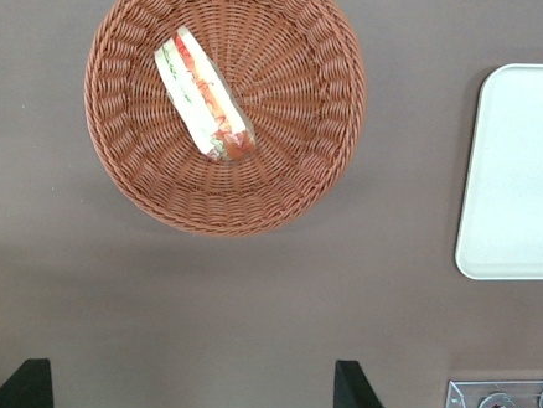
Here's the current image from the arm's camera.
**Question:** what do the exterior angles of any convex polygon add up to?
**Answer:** 360 degrees

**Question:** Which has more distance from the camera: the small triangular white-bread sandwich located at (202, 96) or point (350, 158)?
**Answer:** Point (350, 158).

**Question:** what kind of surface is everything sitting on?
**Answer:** it's all on a plain, smooth grey surface.

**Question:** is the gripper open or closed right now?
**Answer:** it's open

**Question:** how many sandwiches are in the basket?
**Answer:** just one

